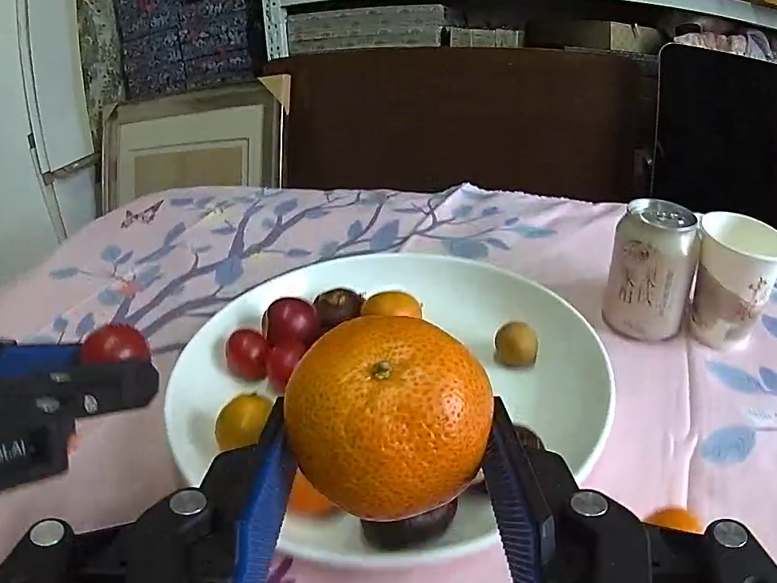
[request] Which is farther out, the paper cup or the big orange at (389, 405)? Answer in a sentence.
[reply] The paper cup is more distant.
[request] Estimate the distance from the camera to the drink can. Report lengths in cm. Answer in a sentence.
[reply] I'd estimate 29.2cm.
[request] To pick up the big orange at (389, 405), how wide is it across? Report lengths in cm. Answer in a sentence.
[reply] It's about 4.4cm across.
